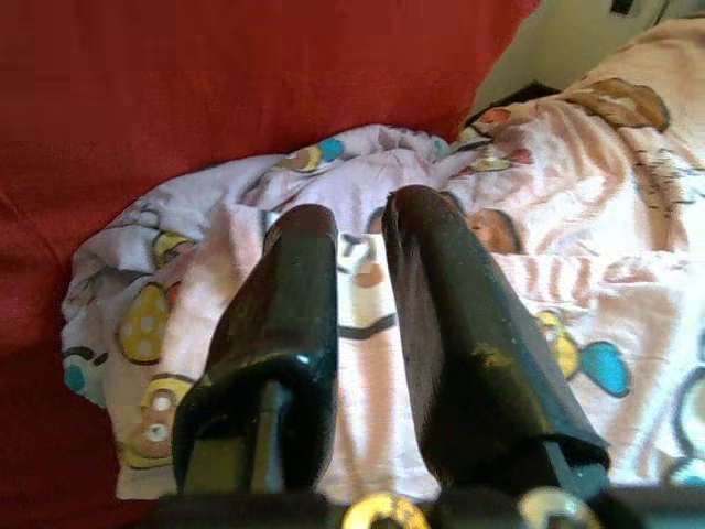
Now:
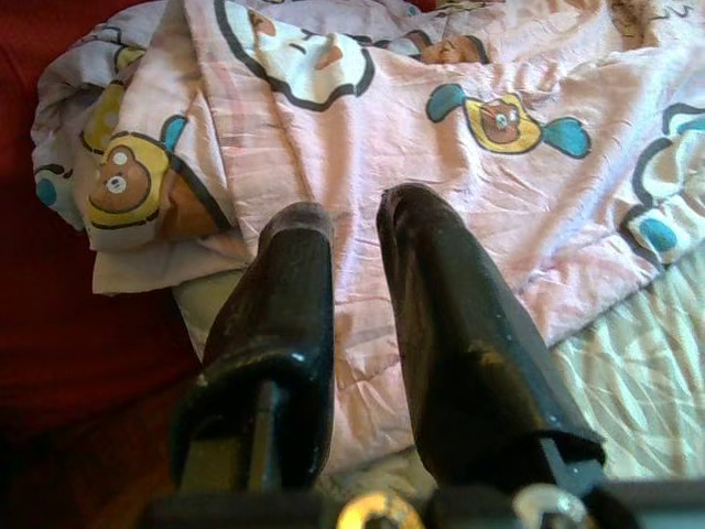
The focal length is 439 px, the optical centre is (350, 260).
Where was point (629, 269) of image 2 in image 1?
out of view
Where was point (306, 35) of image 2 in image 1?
[348, 245]
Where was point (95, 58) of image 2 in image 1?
[133, 244]
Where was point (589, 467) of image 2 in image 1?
on the gripper
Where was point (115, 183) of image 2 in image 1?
[156, 431]
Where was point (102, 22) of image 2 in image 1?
[141, 197]
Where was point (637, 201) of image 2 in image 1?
[678, 451]
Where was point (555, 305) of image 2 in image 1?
out of view
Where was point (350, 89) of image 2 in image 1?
[392, 322]
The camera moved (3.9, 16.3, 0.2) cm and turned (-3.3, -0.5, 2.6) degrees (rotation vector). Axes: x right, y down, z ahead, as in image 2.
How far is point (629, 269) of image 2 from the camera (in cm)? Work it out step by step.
Match in image 1: out of view, so can't triangulate
Depth by eye ≈ 30.8 cm
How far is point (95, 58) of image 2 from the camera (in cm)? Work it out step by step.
Match in image 1: (133, 244)
Lens distortion: small
With the camera's turn undone = (133, 244) rotated by (3.3, 0.5, -2.6) degrees = (136, 229)
Disparity in y = 229 - 58 = 171 px
Pixels from centre = 229 - 260 = -31 px
Depth = (focal length * move down - pixels from centre * move ahead) / disparity = (439 * 16.3 - (-31) * 0.2) / 171 = (7155.7 - (-6.2)) / 171 = 7161.9 / 171 = 41.9 cm
